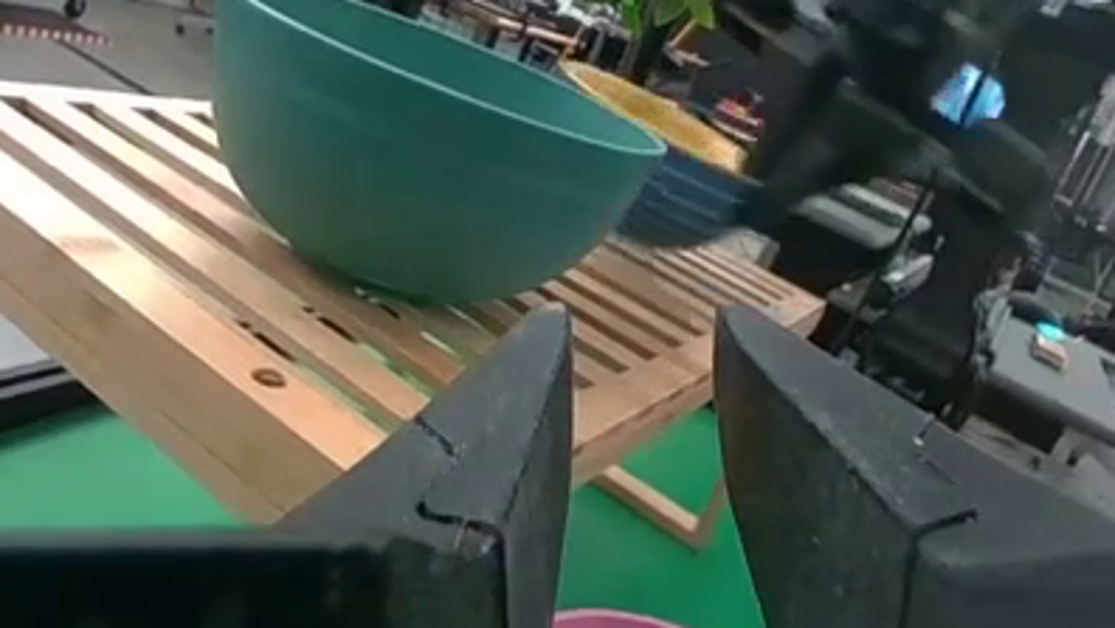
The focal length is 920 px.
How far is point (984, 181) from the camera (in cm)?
36.4
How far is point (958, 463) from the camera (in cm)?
6.7
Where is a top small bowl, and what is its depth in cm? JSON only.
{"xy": [437, 173], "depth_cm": 23.0}
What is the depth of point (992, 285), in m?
0.697
